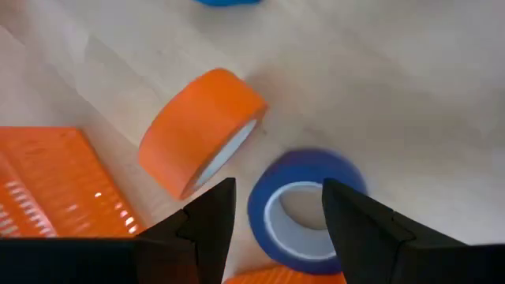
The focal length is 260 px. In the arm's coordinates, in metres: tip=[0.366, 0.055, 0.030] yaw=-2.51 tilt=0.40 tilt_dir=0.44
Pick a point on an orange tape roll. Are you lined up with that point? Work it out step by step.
Orange tape roll: at (200, 129)
Where the gripper would land: (286, 178)
Error right in the picture ≈ -0.023 m
Error up in the picture ≈ 0.028 m
Picture right, in the arm's axes = (cos(yaw), sin(yaw)) = (cos(-2.51), sin(-2.51)) = (-0.807, -0.590)
Picture up, in the arm's axes = (-sin(yaw), cos(yaw)) = (0.590, -0.807)
Move = error right × picture right + error up × picture up = -0.023 × (-0.807, -0.590) + 0.028 × (0.590, -0.807) = (0.035, -0.009) m
Goal = tip + move = (0.366, 0.055) + (0.035, -0.009) = (0.401, 0.046) m
Distance to move = √(0.035² + (-0.009)²) = 0.036 m
Lined up (within 0.02 m)? 0.036 ≥ 0.02, so no
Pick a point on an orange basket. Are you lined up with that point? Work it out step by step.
Orange basket: at (39, 189)
Where the gripper would land: (286, 178)
Error right in the picture ≈ -0.140 m
Error up in the picture ≈ -0.018 m
Picture right, in the arm's axes = (cos(yaw), sin(yaw)) = (cos(-2.51), sin(-2.51)) = (-0.807, -0.590)
Picture up, in the arm's axes = (-sin(yaw), cos(yaw)) = (0.590, -0.807)
Move = error right × picture right + error up × picture up = -0.140 × (-0.807, -0.590) + (-0.018) × (0.590, -0.807) = (0.102, 0.097) m
Goal = tip + move = (0.366, 0.055) + (0.102, 0.097) = (0.468, 0.152) m
Distance to move = √(0.102² + 0.097²) = 0.141 m
Lined up (within 0.02 m)? 0.141 ≥ 0.02, so no
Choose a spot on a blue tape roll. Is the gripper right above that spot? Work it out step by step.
Blue tape roll: at (304, 207)
Where the gripper would land: (286, 178)
Error right in the picture ≈ 0.004 m
Error up in the picture ≈ -0.028 m
Picture right, in the arm's axes = (cos(yaw), sin(yaw)) = (cos(-2.51), sin(-2.51)) = (-0.807, -0.590)
Picture up, in the arm's axes = (-sin(yaw), cos(yaw)) = (0.590, -0.807)
Move = error right × picture right + error up × picture up = 0.004 × (-0.807, -0.590) + (-0.028) × (0.590, -0.807) = (-0.020, 0.020) m
Goal = tip + move = (0.366, 0.055) + (-0.020, 0.020) = (0.346, 0.075) m
Distance to move = √((-0.020)² + 0.020²) = 0.028 m
Lined up (within 0.02 m)? 0.028 ≥ 0.02, so no
